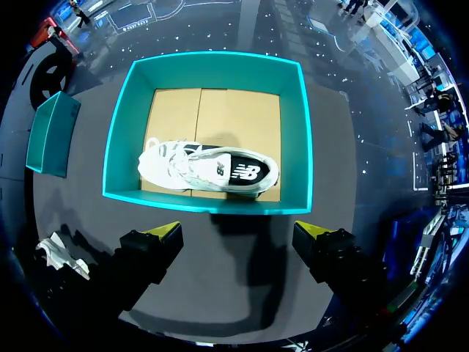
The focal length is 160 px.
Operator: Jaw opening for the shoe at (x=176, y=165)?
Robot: 7.8 cm
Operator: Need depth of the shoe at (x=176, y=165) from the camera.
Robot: 27.2 cm
